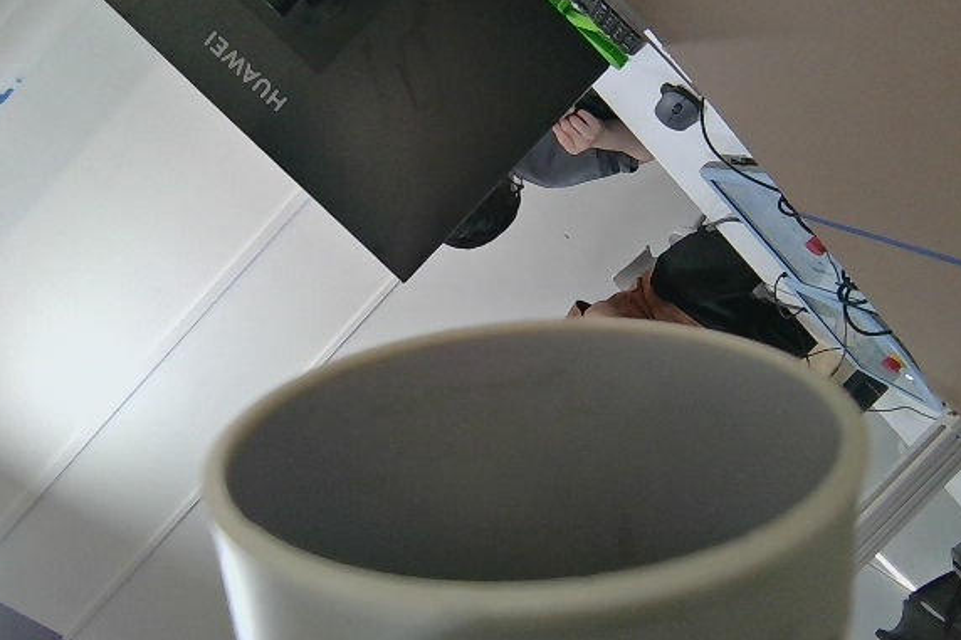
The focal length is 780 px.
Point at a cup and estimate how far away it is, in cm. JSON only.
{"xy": [541, 521], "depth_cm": 14.2}
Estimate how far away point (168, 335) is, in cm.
254.0
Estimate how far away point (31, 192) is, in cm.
237.3
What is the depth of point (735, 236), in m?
1.565
